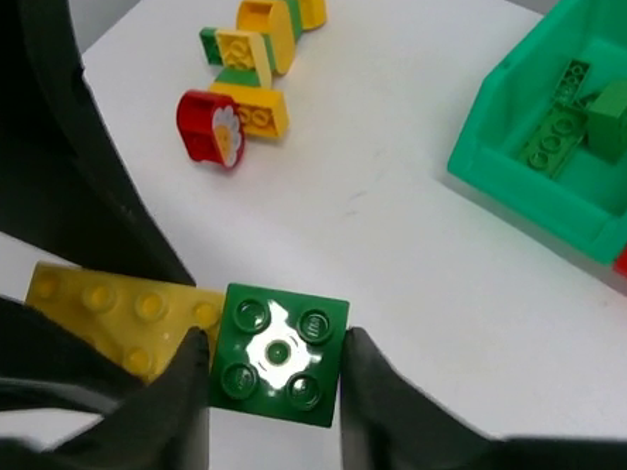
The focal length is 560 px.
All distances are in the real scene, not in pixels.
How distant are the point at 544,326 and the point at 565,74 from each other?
189mm

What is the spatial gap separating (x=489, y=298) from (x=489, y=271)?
0.02 m

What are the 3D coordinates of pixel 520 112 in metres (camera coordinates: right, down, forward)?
(0.146, -0.087, 0.402)

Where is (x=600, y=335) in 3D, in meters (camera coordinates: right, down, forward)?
(0.176, 0.062, 0.346)

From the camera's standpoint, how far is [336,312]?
139mm

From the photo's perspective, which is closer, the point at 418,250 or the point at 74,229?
the point at 74,229

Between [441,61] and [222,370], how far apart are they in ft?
1.30

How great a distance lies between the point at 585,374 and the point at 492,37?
0.28 m

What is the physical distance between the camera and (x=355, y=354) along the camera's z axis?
0.12m

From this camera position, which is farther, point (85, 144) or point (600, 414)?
point (600, 414)

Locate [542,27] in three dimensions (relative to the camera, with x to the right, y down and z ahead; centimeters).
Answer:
(14.4, -13.1, 35.9)

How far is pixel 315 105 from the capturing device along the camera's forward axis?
0.47m

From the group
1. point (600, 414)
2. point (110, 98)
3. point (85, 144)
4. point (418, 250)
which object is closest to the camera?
point (85, 144)

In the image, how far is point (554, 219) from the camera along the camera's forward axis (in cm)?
35.0

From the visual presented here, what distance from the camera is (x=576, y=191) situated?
388 millimetres

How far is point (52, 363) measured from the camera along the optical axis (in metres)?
0.12

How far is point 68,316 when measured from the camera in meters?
0.16

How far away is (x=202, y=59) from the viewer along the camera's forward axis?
52.7 centimetres

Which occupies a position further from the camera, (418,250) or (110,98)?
(110,98)

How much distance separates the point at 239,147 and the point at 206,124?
0.155ft

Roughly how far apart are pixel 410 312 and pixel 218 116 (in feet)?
0.65

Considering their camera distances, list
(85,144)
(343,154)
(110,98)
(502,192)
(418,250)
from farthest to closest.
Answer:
(110,98) > (343,154) > (418,250) > (502,192) > (85,144)

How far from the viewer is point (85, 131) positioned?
5.00 inches
